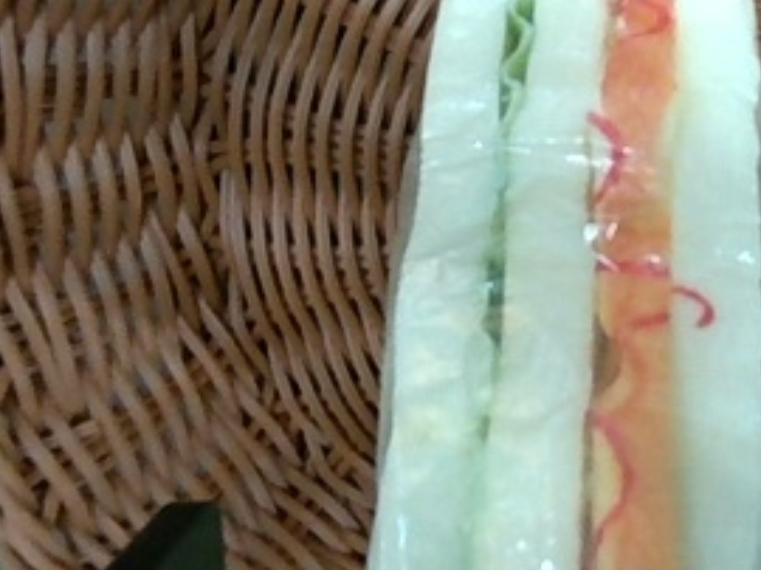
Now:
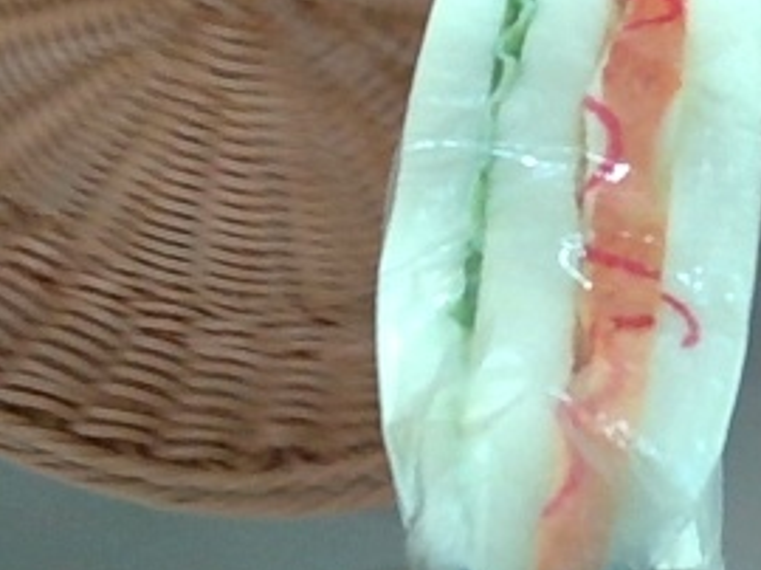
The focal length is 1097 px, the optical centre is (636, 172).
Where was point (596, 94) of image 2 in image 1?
moved
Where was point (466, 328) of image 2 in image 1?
moved
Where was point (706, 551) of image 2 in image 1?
moved
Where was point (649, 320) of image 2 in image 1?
moved
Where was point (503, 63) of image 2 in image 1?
moved
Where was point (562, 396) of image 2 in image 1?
moved
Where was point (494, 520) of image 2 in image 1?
moved
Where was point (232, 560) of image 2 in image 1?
out of view
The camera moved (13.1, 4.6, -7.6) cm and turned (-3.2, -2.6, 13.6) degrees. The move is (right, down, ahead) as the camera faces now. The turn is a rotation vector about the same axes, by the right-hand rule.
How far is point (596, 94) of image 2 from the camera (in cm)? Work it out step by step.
Same point in image 1: it moved, so can't triangulate
Estimated depth ≈ 15.3 cm
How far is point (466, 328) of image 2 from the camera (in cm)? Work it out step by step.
Same point in image 1: it moved, so can't triangulate
Estimated depth ≈ 14.3 cm
